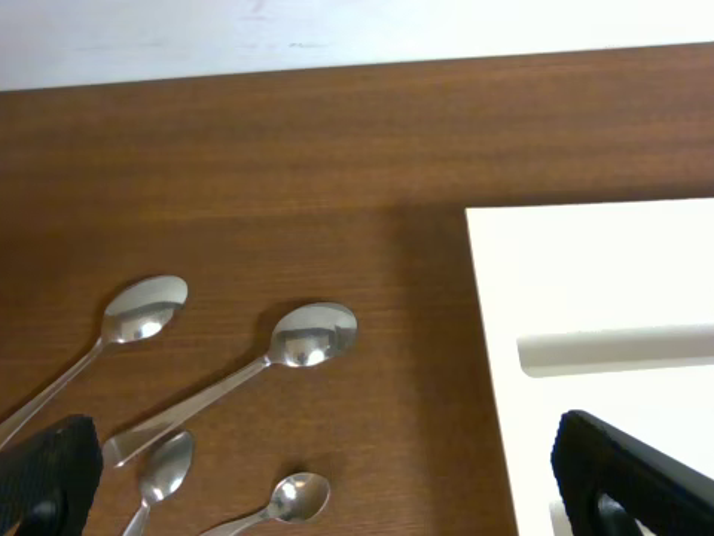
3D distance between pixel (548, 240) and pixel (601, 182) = 11.2 cm
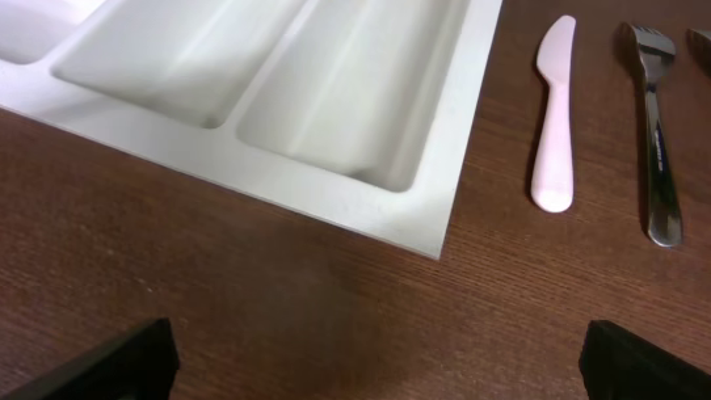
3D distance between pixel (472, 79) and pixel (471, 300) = 10.2 cm
